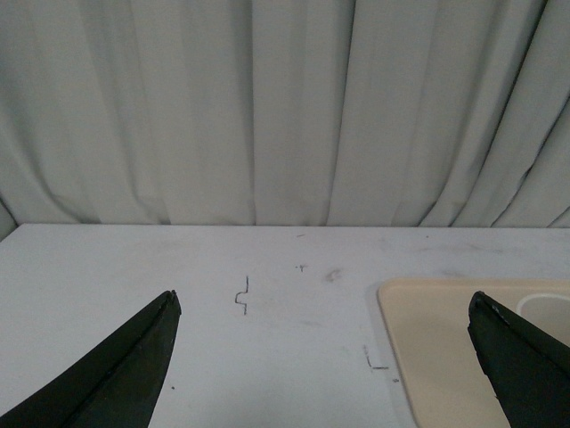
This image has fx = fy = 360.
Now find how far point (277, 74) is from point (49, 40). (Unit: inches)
10.8 inches
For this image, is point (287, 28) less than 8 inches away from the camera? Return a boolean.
false
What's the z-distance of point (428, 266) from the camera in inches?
20.5 inches
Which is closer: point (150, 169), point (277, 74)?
point (277, 74)
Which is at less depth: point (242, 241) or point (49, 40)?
point (49, 40)
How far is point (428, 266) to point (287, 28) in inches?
14.7 inches
